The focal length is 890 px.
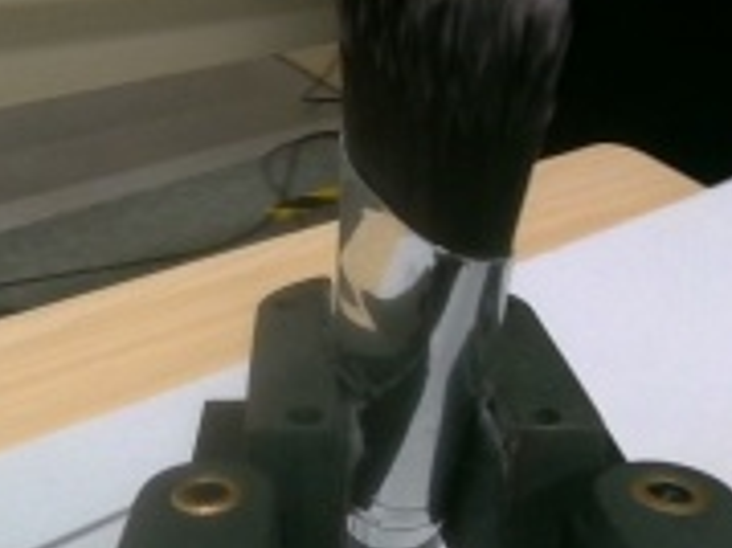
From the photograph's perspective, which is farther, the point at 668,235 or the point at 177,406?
the point at 668,235

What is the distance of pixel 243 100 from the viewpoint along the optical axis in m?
2.163

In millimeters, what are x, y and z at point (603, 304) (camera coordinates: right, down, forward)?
(123, 16, 474)

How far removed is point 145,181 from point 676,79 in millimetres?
1039

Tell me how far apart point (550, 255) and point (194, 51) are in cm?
127.4

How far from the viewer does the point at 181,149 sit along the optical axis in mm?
1924

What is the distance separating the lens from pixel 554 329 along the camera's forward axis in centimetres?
45.1

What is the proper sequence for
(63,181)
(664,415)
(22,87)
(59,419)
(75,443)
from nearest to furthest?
(75,443) < (59,419) < (664,415) < (22,87) < (63,181)

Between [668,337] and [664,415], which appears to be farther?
[668,337]

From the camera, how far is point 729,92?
3.856ft

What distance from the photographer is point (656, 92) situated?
4.191 ft

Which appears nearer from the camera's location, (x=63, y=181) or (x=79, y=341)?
(x=79, y=341)

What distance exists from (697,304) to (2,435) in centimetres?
35.7

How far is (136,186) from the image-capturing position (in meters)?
1.784

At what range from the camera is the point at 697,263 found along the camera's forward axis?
1.723ft

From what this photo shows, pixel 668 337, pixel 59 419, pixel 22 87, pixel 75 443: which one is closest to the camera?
pixel 75 443

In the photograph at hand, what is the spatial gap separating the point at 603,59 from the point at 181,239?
0.805 metres

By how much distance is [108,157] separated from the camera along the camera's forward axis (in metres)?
1.849

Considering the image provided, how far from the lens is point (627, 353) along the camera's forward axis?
0.445 meters

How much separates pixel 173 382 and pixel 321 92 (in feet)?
6.410

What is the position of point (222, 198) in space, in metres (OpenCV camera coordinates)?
(-0.295, -0.154, 1.805)

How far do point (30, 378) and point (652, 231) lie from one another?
366 mm

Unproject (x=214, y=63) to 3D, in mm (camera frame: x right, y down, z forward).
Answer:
(-292, -402, 1691)
